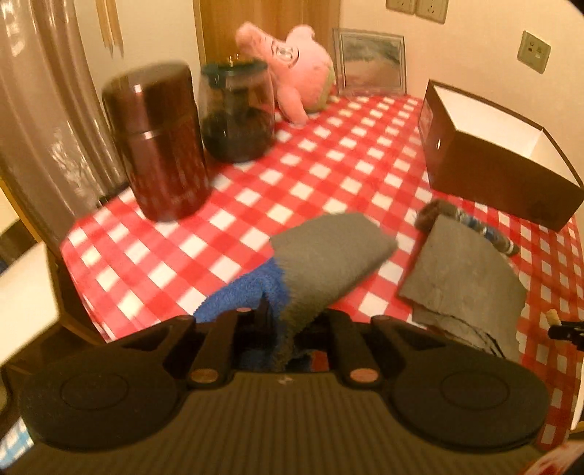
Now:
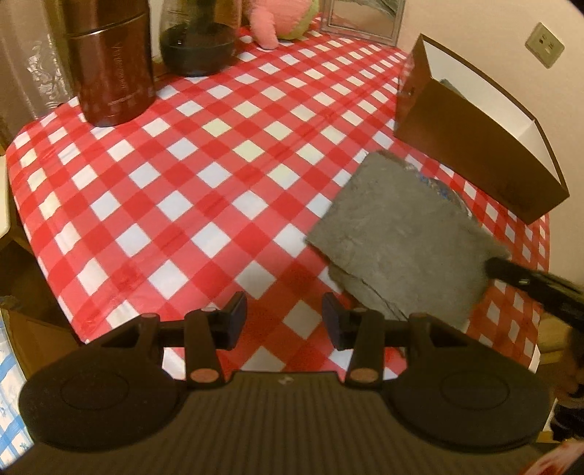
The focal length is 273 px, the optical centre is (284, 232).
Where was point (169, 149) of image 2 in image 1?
[243, 241]
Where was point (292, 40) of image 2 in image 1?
[318, 111]
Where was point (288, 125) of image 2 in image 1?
[342, 201]
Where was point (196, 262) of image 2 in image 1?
hidden
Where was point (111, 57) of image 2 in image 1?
[169, 156]
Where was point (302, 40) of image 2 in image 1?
[326, 108]
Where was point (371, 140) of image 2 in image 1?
[414, 198]
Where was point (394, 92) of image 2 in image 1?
[419, 143]
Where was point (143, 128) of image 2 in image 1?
[209, 221]
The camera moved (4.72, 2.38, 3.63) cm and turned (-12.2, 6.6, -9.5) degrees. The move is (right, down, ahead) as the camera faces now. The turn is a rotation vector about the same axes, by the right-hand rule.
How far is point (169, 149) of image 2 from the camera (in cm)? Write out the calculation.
Match in image 1: (243, 241)
Lens distortion: too large to triangulate
Estimated depth ≈ 28.3 cm
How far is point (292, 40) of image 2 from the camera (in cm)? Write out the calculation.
Match in image 1: (318, 111)
Lens distortion: too large to triangulate
Estimated depth ≈ 45.5 cm
